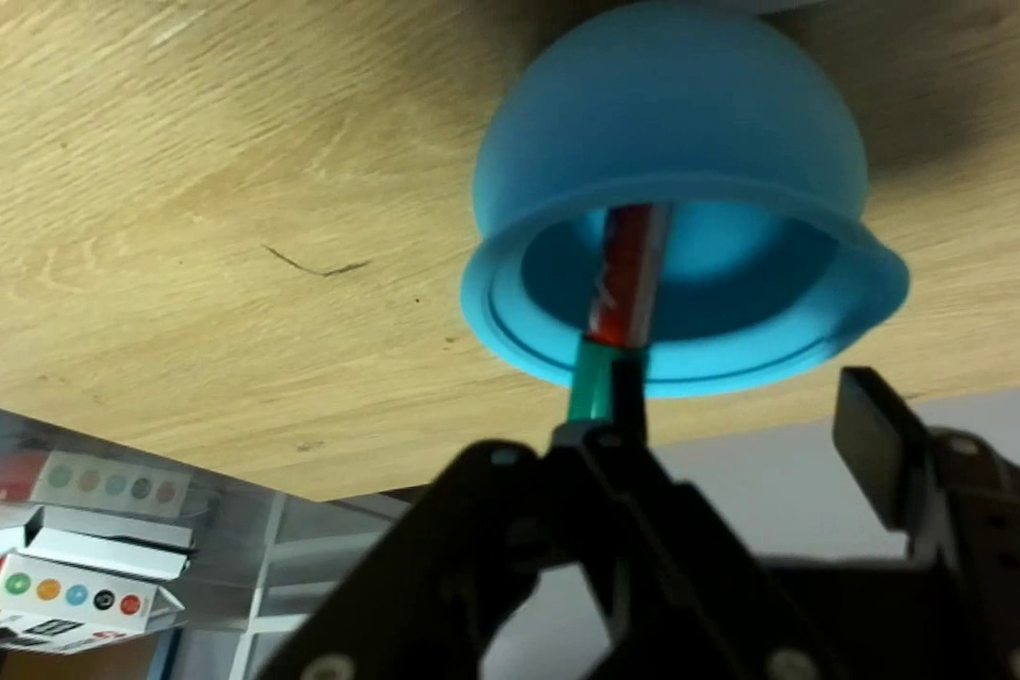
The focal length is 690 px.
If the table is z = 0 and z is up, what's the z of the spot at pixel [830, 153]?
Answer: approx. 6.6cm
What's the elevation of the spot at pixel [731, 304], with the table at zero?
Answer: approx. 6.3cm
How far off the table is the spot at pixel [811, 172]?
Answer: approx. 7.3cm
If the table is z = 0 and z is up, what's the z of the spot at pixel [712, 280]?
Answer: approx. 5.5cm
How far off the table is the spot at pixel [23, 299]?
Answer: approx. 0.0cm
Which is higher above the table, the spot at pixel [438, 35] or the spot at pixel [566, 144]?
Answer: the spot at pixel [566, 144]
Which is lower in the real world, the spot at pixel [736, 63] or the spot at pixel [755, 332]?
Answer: the spot at pixel [736, 63]
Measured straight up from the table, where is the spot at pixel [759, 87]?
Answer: approx. 5.7cm
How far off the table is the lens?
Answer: approx. 16.3cm
